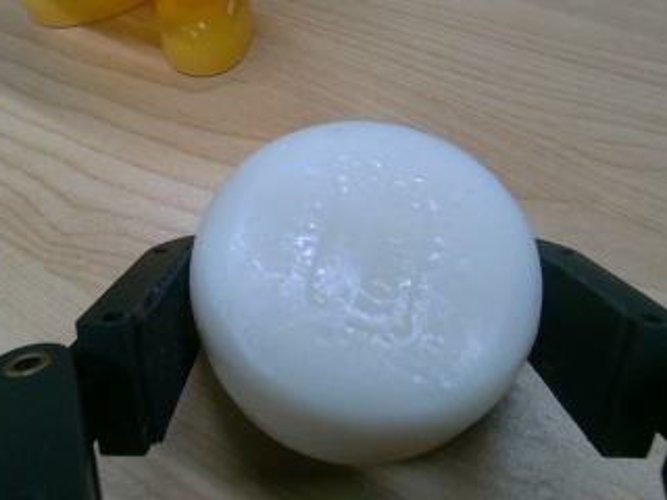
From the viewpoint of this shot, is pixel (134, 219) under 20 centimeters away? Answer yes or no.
Yes
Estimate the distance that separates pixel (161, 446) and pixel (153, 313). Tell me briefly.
About 4.3 centimeters.
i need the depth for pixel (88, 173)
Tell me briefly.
Around 12.9 centimeters.
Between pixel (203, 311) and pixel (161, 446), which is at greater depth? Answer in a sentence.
I think pixel (161, 446).
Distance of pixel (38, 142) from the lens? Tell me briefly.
Depth: 13.4 centimeters.
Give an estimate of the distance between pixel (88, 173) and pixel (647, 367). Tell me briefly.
About 13.8 centimeters, straight-line.
